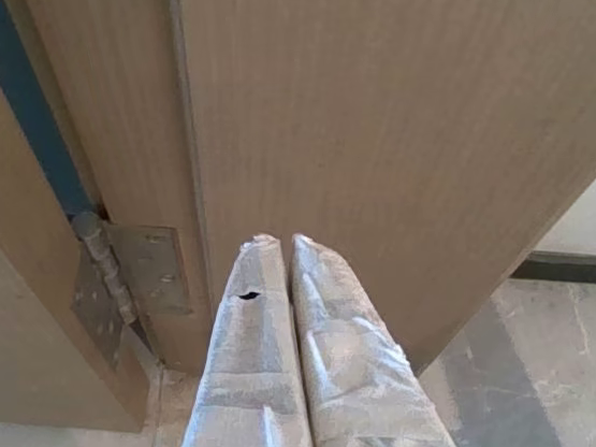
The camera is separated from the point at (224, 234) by 40.1 centimeters.
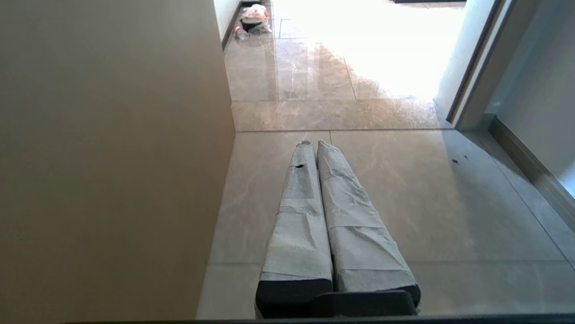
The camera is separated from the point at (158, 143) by 56.3 centimeters.
